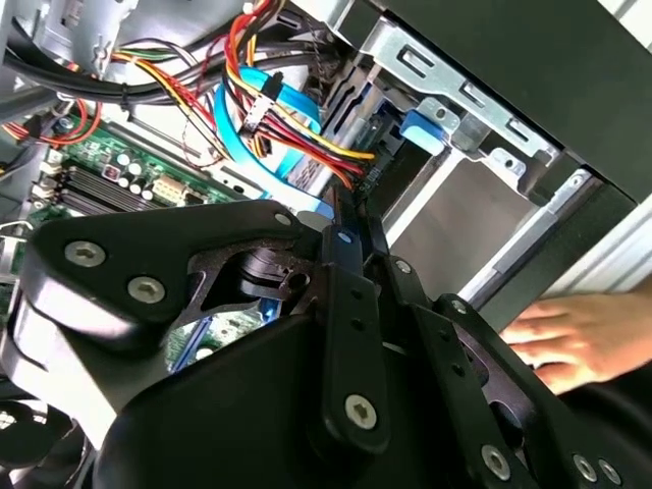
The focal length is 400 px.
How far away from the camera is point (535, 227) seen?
0.163 m

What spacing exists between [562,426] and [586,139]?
10.0 cm

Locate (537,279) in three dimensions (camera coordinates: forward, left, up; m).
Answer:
(0.168, -0.089, -0.016)

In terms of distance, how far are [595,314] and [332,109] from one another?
0.339 metres

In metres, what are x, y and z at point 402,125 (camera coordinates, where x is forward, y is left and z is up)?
(0.149, -0.029, 0.043)

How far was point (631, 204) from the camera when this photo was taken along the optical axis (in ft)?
0.498

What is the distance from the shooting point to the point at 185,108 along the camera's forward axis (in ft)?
0.719

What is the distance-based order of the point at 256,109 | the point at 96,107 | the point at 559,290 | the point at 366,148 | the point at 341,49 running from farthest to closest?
the point at 559,290 > the point at 96,107 > the point at 341,49 > the point at 366,148 > the point at 256,109

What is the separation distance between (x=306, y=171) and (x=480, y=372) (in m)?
0.129

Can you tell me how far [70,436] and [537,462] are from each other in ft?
1.219

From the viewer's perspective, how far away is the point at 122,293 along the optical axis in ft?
0.220

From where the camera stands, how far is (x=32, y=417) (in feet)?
1.071

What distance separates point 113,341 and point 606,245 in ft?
1.408

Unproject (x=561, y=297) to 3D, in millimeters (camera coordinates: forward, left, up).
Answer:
(405, -240, -56)

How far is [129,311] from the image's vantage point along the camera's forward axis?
0.214 feet

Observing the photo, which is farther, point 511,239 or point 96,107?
point 96,107

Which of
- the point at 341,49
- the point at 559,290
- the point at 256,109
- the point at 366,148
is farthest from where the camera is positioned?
the point at 559,290

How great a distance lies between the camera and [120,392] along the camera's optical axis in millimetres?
65

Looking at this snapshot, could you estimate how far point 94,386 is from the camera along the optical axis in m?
0.065

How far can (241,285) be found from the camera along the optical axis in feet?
0.356

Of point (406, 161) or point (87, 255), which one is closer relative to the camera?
point (87, 255)

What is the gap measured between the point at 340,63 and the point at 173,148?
0.138 metres
